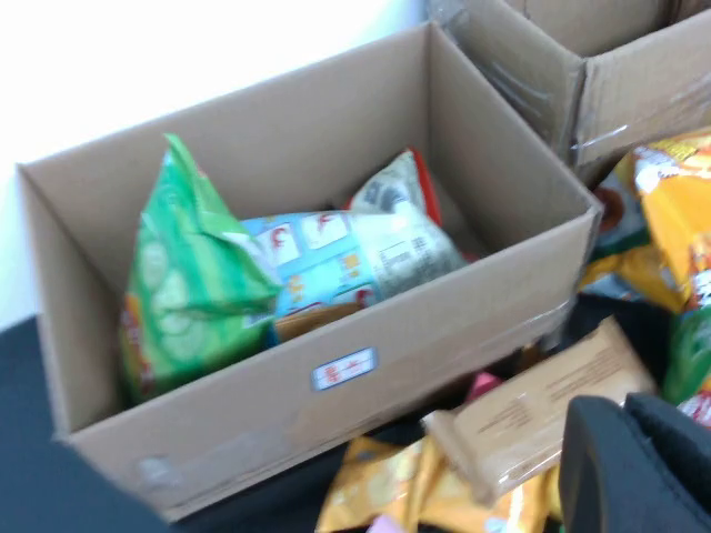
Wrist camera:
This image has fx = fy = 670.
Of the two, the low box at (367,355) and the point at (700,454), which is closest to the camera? the point at (700,454)
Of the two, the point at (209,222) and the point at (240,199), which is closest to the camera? the point at (209,222)
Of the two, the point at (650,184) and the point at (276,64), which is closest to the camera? the point at (650,184)
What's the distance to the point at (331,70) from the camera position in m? approx. 0.494 meters
